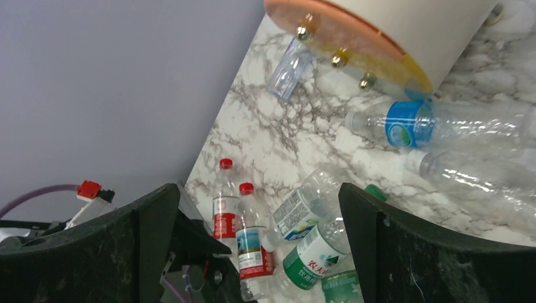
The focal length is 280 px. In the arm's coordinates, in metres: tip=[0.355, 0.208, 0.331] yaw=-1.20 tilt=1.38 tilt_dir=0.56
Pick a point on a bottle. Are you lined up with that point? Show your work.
Bottle: at (412, 124)
Spot straight below the gripper: (433, 236)
Error right in the image ≈ 0.026 m (as if seen from straight overhead; perspective puts the point's pixel left of the landing spot)
Error up in the image ≈ 0.129 m
Image right, in the arm's axes = (cos(yaw), sin(yaw)) = (cos(-1.20), sin(-1.20)) = (0.362, -0.932)
Image up, in the arm's axes = (-sin(yaw), cos(yaw)) = (0.932, 0.362)
Move = error right · image right + error up · image up = 0.026 · (0.362, -0.932) + 0.129 · (0.932, 0.362) = (0.130, 0.022) m
Target = tip + move = (0.355, 0.208) + (0.130, 0.022) = (0.485, 0.230) m
Length of the move = √(0.130² + 0.022²) = 0.132 m
Lined up (within 0.02 m)? 0.132 ≥ 0.02, so no
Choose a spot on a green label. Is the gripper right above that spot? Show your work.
Green label: at (341, 288)
Spot straight below the gripper: (433, 236)
Error right in the image ≈ -0.109 m
Error up in the image ≈ -0.062 m
Image right, in the arm's axes = (cos(yaw), sin(yaw)) = (cos(-1.20), sin(-1.20)) = (0.362, -0.932)
Image up, in the arm's axes = (-sin(yaw), cos(yaw)) = (0.932, 0.362)
Move = error right · image right + error up · image up = -0.109 · (0.362, -0.932) + (-0.062) · (0.932, 0.362) = (-0.097, 0.079) m
Target = tip + move = (0.355, 0.208) + (-0.097, 0.079) = (0.258, 0.287) m
Length of the move = √((-0.097)² + 0.079²) = 0.125 m
Lined up (within 0.02 m)? 0.125 ≥ 0.02, so no
